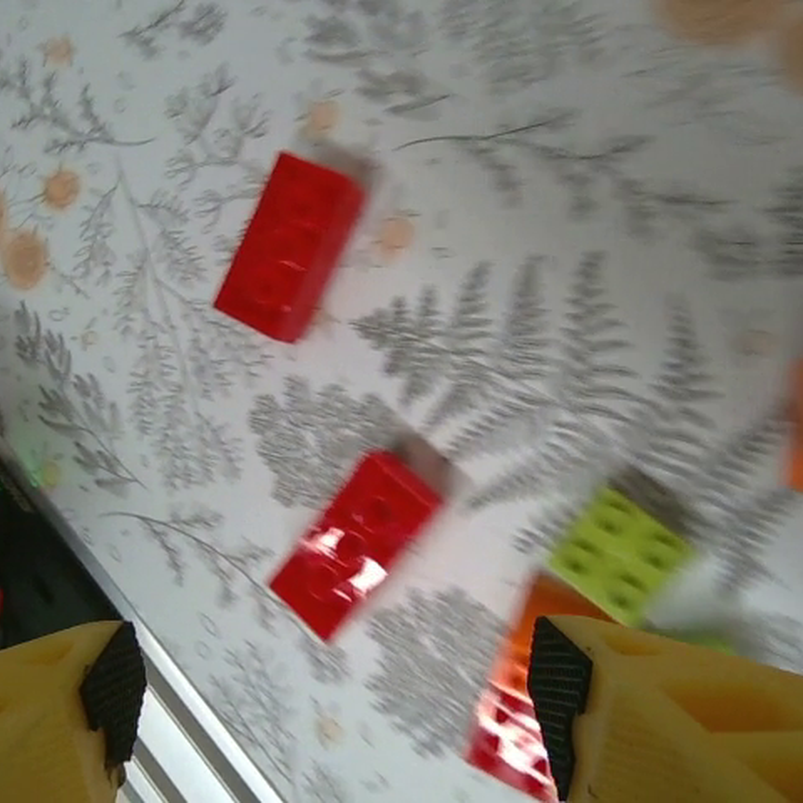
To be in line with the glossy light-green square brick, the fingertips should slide 8.7 cm right.
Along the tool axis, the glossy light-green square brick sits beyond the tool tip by 8.9 cm.
